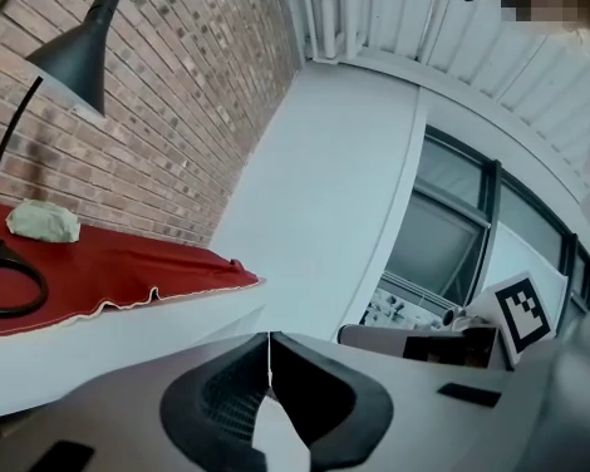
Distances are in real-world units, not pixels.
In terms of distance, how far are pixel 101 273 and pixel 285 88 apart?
5.689ft

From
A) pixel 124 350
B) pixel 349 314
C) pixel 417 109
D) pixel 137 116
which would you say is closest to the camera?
pixel 124 350

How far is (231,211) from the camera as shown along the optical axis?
1.277 meters

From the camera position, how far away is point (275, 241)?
120.3cm

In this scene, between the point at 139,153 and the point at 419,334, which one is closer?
the point at 419,334

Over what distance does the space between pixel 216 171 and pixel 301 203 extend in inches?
22.53

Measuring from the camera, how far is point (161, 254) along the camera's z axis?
525 millimetres

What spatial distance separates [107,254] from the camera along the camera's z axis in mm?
327

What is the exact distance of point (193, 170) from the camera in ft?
2.862

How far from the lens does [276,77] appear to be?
117.4 cm

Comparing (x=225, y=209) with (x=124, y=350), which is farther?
(x=225, y=209)

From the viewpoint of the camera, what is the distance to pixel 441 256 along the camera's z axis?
1440 mm

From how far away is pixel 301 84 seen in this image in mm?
1410

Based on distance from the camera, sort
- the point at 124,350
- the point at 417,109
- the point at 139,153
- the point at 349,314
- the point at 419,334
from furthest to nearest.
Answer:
the point at 417,109 → the point at 349,314 → the point at 139,153 → the point at 124,350 → the point at 419,334

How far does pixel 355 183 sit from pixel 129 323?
1292mm

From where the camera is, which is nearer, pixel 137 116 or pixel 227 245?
pixel 137 116

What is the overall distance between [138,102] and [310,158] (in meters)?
1.049

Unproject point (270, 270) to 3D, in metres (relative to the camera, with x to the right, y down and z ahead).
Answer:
(-0.151, 0.218, 1.175)

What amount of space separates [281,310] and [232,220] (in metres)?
0.687

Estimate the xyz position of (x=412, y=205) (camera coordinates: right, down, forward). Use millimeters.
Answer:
(999, -259, 1512)

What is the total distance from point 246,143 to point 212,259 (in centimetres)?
84.6

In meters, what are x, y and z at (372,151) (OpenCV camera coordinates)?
(0.549, -0.587, 1.248)

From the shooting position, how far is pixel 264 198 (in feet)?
4.140
